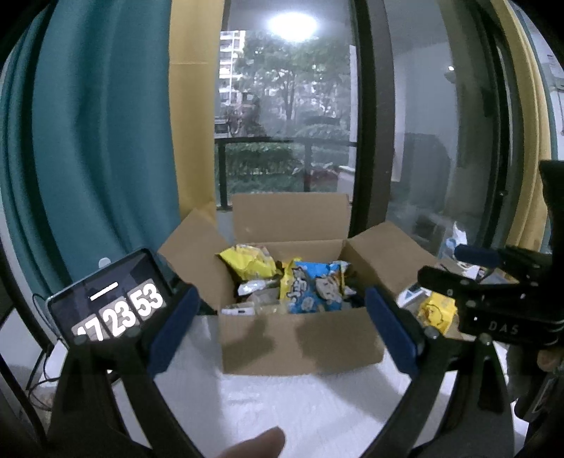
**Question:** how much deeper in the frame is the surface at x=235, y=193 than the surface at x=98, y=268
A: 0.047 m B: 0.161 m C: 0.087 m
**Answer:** B

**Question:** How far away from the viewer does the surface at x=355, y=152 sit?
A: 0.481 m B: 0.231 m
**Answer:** A

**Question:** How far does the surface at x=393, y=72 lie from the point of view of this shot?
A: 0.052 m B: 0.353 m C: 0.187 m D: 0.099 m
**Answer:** B

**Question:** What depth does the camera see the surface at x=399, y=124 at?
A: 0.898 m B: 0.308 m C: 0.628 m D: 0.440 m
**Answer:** D

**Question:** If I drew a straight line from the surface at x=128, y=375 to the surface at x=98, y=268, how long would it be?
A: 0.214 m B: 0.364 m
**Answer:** B

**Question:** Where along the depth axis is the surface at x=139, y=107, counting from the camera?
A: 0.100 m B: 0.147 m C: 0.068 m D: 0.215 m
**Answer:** D

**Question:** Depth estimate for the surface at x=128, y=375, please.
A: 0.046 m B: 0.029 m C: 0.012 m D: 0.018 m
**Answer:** A

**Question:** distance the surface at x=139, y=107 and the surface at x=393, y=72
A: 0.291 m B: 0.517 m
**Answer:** B

